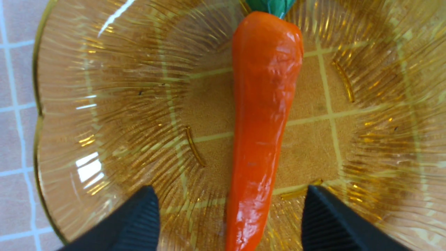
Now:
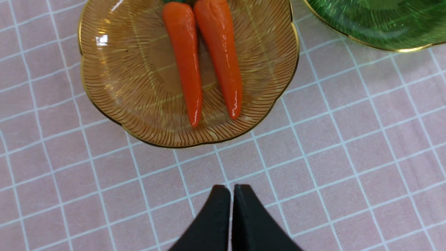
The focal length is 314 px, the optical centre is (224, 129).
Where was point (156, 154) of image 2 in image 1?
out of view
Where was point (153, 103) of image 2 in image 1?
[179, 206]
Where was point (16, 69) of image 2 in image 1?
out of view
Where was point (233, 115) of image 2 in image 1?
out of view
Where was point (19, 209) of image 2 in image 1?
out of view
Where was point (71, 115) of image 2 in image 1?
[19, 204]
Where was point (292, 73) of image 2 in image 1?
out of view
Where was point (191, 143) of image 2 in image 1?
out of view
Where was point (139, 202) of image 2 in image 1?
out of view
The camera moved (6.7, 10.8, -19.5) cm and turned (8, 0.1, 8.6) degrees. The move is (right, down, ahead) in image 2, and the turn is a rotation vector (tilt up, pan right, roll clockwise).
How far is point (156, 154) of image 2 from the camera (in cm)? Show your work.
Same point in image 1: out of view, so can't triangulate
Depth ≈ 37.2 cm
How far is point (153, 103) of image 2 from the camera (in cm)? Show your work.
Same point in image 1: (179, 206)
Lens distortion: small
Corrected for the turn = (179, 206) rotated by (-8, -0.1, -8.6) degrees = (192, 261)
Disparity in y = 261 - 103 = 158 px
Pixels from centre = 261 - 129 = 132 px
Depth = (focal length * move down - pixels from centre * move ahead) / disparity = (314 * 10.8 - 132 * (-19.5)) / 158 = (3391.2 - (-2574)) / 158 = 5965.2 / 158 = 37.8 cm
